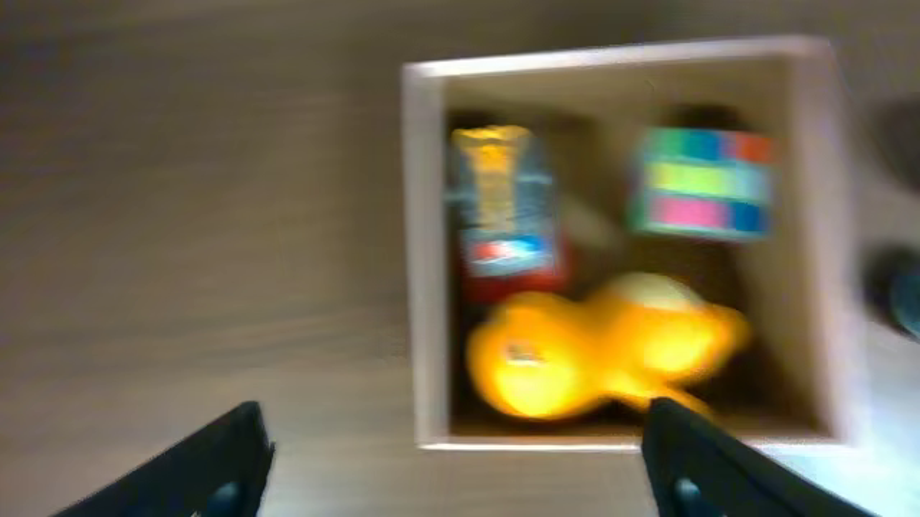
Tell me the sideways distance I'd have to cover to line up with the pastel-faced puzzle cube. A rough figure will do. 13 centimetres right.
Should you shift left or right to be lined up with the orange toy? Right.
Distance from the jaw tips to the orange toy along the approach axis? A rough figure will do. 11 centimetres.
